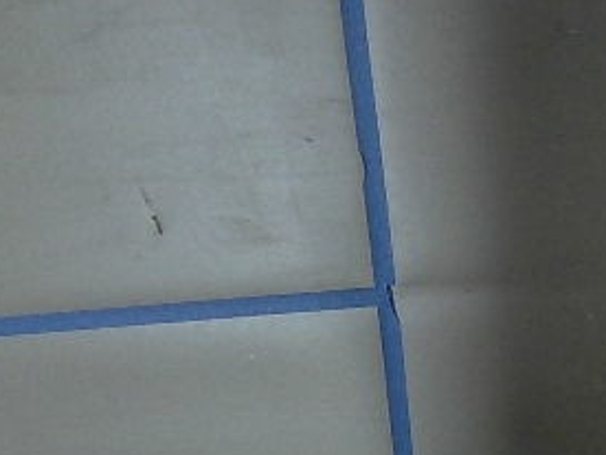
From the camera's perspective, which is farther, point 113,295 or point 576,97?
point 113,295

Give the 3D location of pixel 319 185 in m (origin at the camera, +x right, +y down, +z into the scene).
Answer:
(0.008, -0.019, 0.481)

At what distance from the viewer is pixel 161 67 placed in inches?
18.57

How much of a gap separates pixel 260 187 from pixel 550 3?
0.154 meters

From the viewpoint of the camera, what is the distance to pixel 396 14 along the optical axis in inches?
17.66

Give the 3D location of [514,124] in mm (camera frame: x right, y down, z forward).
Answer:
(94, -47, 457)

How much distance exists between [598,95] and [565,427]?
0.562 ft

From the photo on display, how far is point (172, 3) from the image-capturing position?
0.461m

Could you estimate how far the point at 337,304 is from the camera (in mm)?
501

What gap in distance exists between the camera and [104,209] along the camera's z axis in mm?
501

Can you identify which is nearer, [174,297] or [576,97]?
[576,97]

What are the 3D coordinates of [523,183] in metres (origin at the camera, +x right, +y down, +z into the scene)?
(0.101, -0.021, 0.466)

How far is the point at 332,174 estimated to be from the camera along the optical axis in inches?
18.82

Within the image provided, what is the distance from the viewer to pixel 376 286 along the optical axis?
49.5cm

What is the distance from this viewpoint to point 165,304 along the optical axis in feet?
1.687

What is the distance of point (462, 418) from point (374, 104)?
167 millimetres

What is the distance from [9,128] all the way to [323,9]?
152 mm

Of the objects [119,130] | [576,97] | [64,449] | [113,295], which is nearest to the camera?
[576,97]

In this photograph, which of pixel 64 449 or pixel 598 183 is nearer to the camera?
pixel 598 183

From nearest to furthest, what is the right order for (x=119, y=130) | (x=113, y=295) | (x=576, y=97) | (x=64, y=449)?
(x=576, y=97) < (x=119, y=130) < (x=113, y=295) < (x=64, y=449)

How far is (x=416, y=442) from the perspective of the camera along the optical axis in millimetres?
523

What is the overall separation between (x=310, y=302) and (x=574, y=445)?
15.4 centimetres

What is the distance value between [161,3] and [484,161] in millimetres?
154
